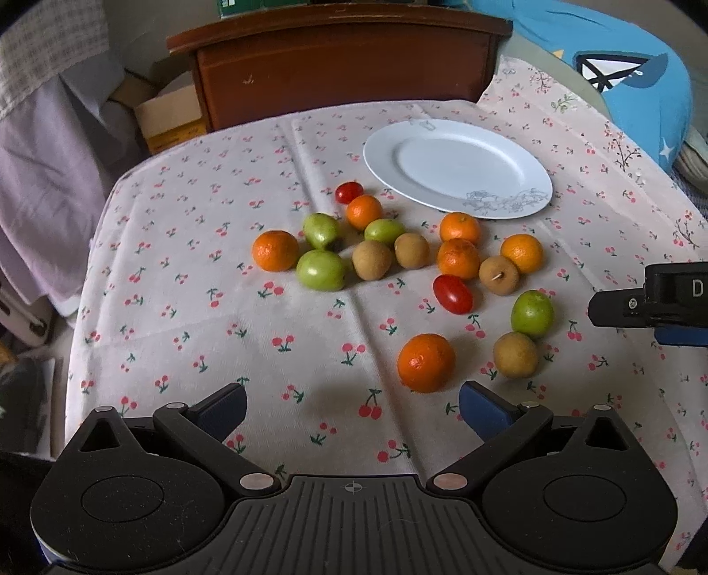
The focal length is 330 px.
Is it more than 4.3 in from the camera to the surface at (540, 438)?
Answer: no
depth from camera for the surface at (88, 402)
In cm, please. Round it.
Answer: 17 cm
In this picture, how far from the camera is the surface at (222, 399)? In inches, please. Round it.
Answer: 4 in
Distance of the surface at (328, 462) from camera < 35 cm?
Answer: yes
